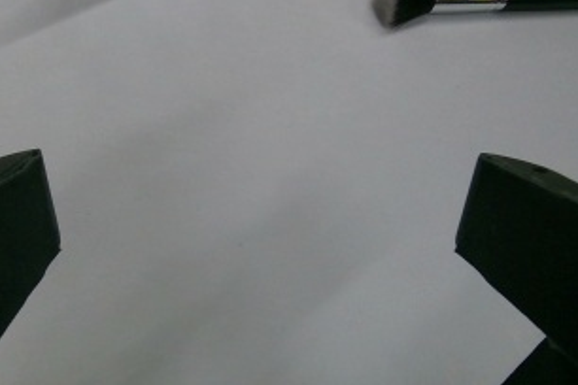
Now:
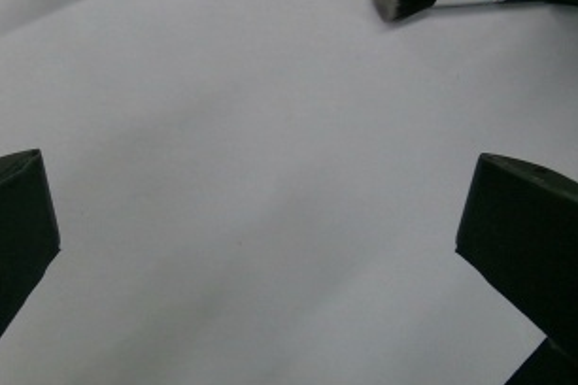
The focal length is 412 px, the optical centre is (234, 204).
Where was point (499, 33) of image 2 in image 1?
[498, 40]
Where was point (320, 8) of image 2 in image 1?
[321, 16]
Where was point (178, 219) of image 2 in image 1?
[180, 220]
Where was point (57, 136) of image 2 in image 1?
[64, 139]
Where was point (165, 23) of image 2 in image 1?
[170, 30]
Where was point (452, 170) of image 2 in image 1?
[450, 174]
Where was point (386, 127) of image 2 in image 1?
[385, 131]
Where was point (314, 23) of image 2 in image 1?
[316, 30]
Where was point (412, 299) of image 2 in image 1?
[410, 299]
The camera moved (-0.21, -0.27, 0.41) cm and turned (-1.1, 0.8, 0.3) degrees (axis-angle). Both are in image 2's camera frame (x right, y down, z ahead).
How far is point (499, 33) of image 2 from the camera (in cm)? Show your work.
In image 1: (498, 40)
Lens distortion: small
With the camera's turn undone = (498, 40) rotated by (1.1, -0.8, -0.3) degrees = (491, 31)
Parallax in x = 491 − 499 = -8 px, too small to triangulate
Estimated depth ≈ 23.1 cm
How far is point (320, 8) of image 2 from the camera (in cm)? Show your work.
In image 1: (321, 16)
Lens distortion: small
With the camera's turn undone = (321, 16) rotated by (1.1, -0.8, -0.3) degrees = (315, 6)
Parallax in x = 315 − 320 = -5 px, too small to triangulate
Estimated depth ≈ 23.2 cm
